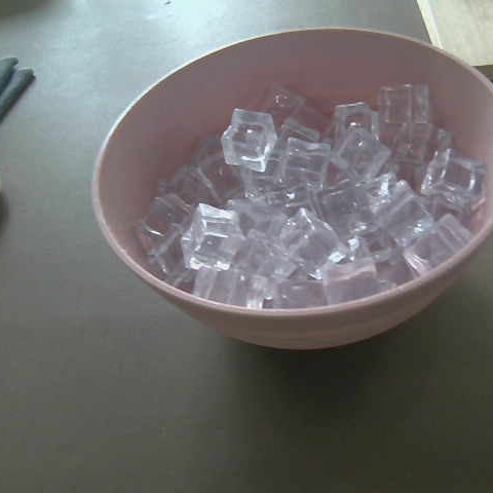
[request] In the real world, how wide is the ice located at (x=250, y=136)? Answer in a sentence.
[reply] The ice located at (x=250, y=136) measures 2.8 cm across.
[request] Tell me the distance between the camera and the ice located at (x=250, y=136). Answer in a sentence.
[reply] In camera coordinates, the ice located at (x=250, y=136) has a depth of 26.2 cm.
